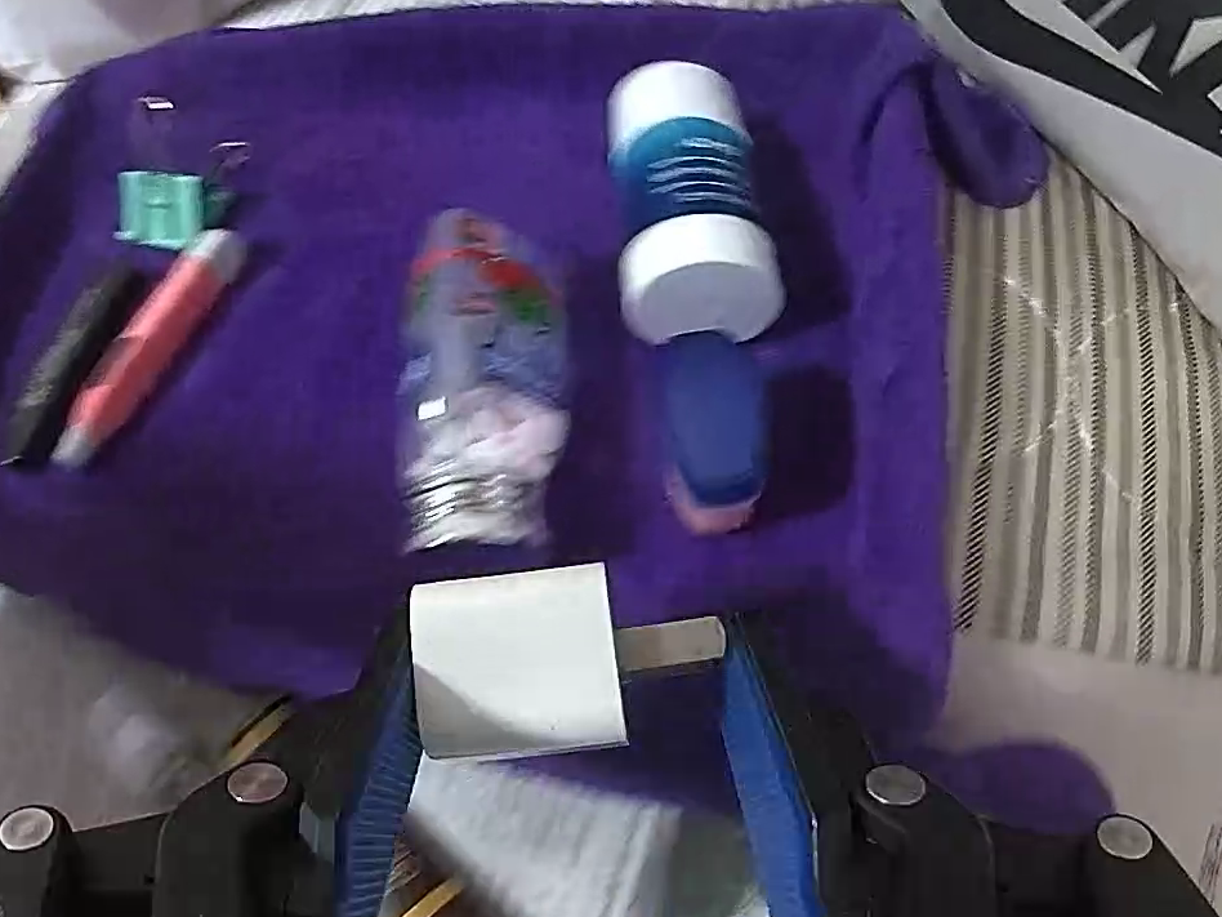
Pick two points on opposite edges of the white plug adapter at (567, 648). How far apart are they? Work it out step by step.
True span ≈ 2.6 cm
Endpoints: (559, 569), (579, 751)
Span in pixels = √((579 − 559)² + (751 − 569)²) = 183 px
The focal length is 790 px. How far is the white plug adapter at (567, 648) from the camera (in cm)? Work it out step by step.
Depth = focal length × true span / span in pixels = 790 × 2.6 / 183 = 11.2 cm
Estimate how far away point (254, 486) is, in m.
0.199
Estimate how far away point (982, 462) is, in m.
0.176
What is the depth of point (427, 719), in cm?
10.3
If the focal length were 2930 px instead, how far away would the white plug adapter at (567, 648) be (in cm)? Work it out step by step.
Depth = focal length × true span / span in pixels = 2930 × 2.6 / 183 = 41.6 cm
